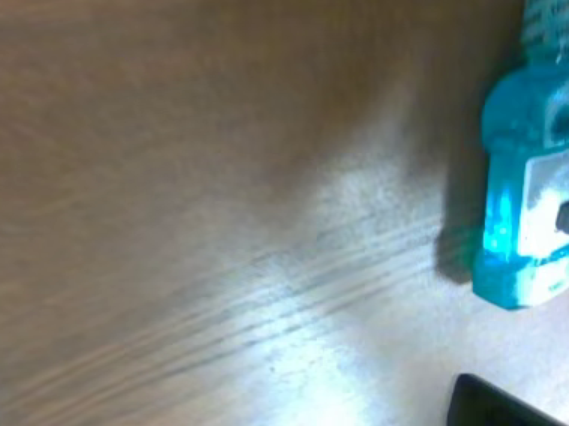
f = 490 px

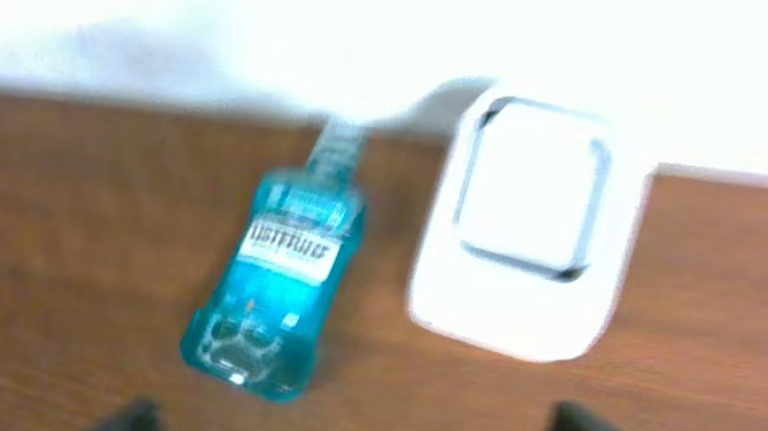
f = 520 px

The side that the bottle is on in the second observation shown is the left.
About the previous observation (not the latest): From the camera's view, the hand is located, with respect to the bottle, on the left.
